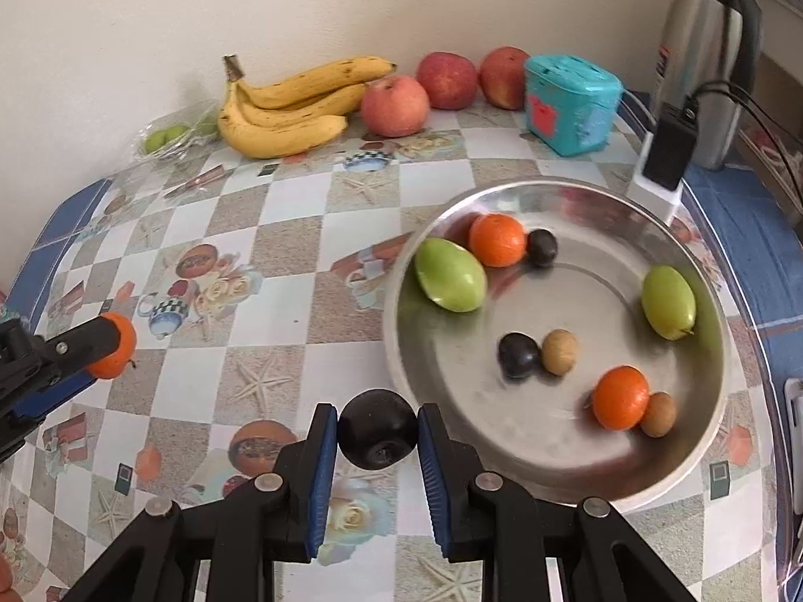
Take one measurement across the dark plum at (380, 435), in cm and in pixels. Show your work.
Real span ~ 2.7 cm
Edge pixels: (358, 395), (395, 463)
Span in the image = sqrt((395 - 358)**2 + (463 - 395)**2) = 77 px
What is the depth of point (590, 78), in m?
0.226
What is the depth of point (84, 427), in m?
0.255
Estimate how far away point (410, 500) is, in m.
0.186
